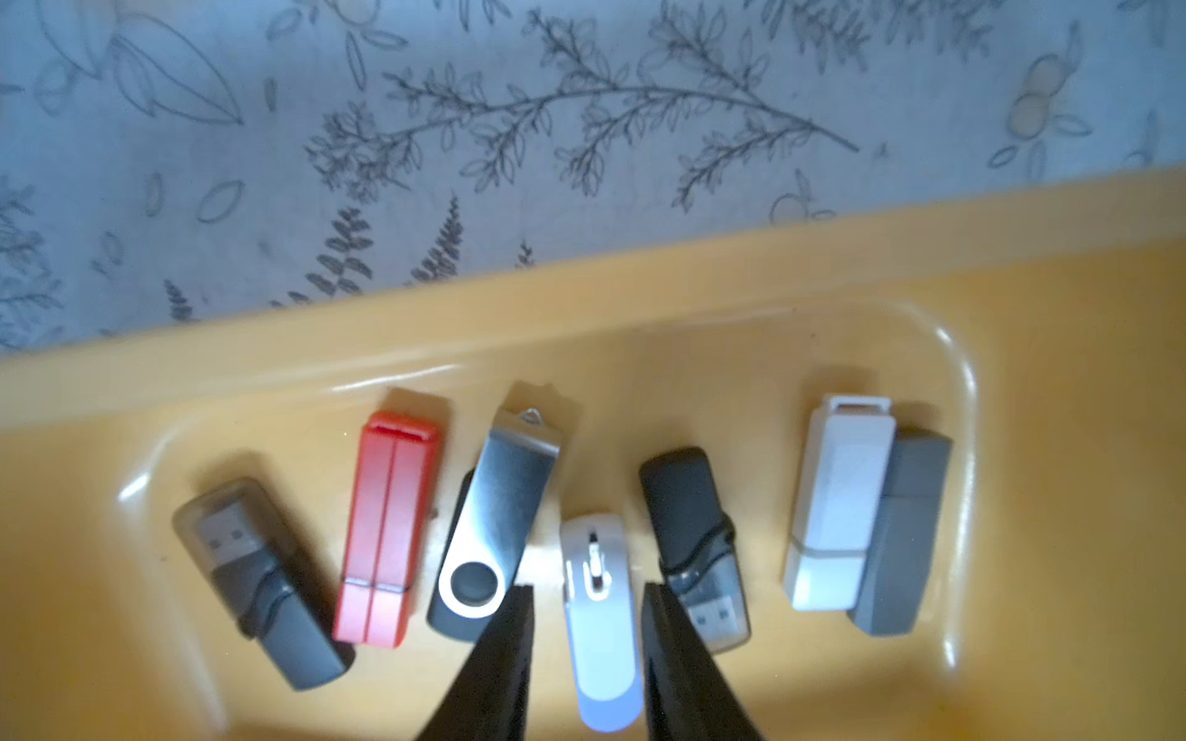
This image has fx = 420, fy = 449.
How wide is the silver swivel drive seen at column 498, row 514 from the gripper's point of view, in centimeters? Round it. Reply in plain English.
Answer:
2 centimeters wide.
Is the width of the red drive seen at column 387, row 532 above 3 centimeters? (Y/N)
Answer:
N
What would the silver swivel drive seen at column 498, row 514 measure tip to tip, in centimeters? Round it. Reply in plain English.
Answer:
Looks like 6 centimeters.
